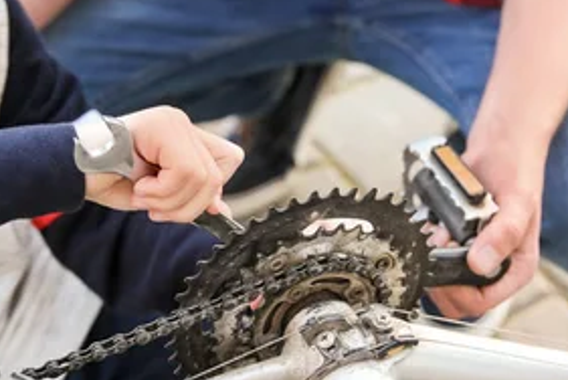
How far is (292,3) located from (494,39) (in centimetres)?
24

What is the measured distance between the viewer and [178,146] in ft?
2.68

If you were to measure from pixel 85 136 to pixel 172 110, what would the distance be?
0.07 meters

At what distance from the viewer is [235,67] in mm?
1532

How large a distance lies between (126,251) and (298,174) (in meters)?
0.79

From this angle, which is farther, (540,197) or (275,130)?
(275,130)

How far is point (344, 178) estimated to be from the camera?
192cm

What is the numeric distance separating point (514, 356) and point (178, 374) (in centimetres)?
26

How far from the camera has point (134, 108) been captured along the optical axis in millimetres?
1489

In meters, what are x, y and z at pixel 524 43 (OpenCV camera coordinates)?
(0.24, -0.15, 1.26)

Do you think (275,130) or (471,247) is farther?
(275,130)

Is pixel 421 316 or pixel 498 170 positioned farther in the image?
pixel 498 170

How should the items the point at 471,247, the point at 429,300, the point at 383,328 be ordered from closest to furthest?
the point at 383,328, the point at 471,247, the point at 429,300

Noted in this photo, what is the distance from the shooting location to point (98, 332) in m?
1.21

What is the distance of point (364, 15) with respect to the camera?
1.46 meters

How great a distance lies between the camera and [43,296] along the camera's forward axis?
1175 mm

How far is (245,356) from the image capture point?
93 cm

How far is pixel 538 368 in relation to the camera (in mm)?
942

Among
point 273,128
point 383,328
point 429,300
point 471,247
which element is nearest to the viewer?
point 383,328

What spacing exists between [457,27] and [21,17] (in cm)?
53

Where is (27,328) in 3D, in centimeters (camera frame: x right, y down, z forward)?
(-24, 13, 116)

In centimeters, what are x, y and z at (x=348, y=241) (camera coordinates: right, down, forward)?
(5, 4, 90)

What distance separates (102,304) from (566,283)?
834 mm
